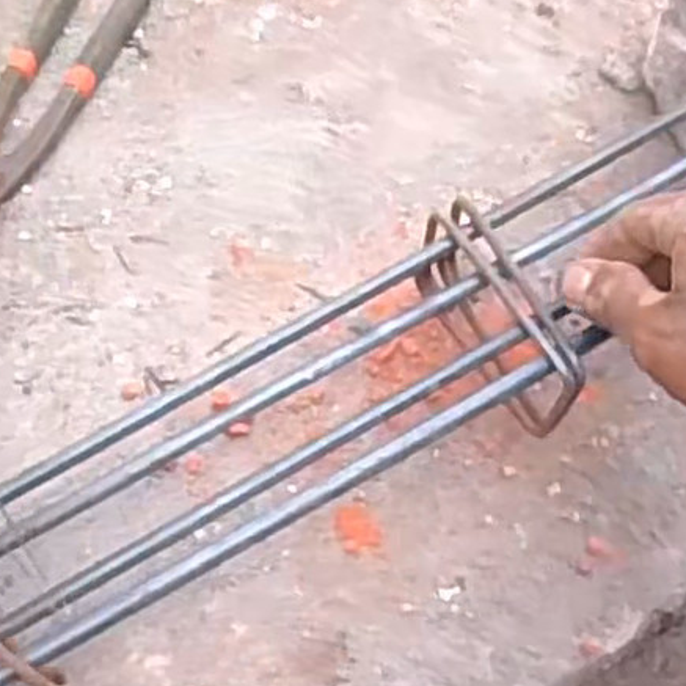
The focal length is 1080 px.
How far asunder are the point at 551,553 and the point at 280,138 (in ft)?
0.802

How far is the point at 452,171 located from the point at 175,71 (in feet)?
0.509

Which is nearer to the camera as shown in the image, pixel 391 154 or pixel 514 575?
pixel 514 575

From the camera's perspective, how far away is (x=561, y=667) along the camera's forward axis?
44.6cm

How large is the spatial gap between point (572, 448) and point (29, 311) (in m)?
0.260

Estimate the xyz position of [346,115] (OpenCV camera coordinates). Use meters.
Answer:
(0.000, -0.117, 0.561)

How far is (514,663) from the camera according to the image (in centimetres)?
44.5

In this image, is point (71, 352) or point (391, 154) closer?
point (71, 352)

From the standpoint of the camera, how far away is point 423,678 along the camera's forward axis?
0.439 meters

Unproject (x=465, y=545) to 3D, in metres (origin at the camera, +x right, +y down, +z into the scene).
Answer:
(0.052, 0.088, 0.468)

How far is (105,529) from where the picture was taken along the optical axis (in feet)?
1.485

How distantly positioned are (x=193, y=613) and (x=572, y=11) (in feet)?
1.245

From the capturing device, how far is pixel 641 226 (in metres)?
0.387

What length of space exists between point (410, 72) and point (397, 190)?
0.243ft

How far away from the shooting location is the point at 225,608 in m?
0.444

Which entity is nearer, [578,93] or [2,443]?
[2,443]

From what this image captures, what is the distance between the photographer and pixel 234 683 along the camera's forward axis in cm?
43.4

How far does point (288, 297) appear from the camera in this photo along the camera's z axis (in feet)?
1.675

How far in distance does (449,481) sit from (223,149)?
8.07 inches

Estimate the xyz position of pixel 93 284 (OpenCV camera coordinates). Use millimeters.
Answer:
(-121, -28, 511)

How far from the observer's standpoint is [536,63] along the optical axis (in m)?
0.583
